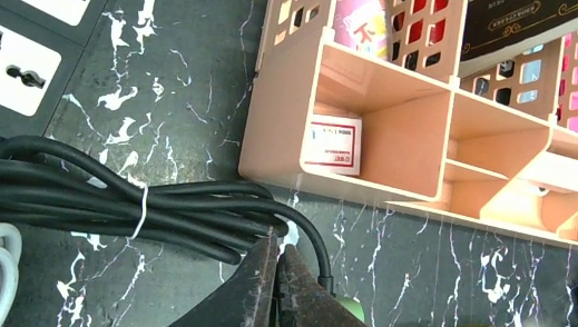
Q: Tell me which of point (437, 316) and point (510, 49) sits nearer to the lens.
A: Point (510, 49) is nearer.
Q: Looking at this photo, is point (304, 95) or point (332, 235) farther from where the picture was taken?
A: Point (332, 235), I'd say.
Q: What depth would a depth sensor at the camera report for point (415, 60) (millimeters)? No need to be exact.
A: Approximately 308 mm.
